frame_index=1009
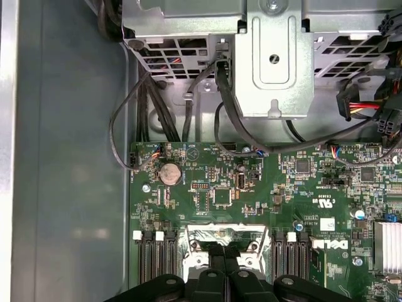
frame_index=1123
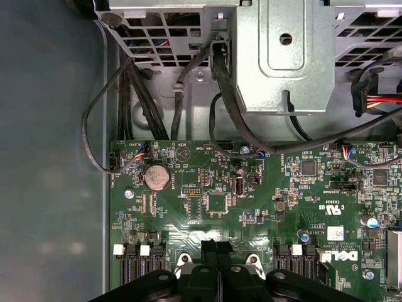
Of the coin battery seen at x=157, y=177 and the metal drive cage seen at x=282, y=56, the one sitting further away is the coin battery.
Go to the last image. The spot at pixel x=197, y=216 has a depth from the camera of 20.3 cm.
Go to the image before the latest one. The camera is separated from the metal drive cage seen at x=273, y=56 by 15.3 cm.
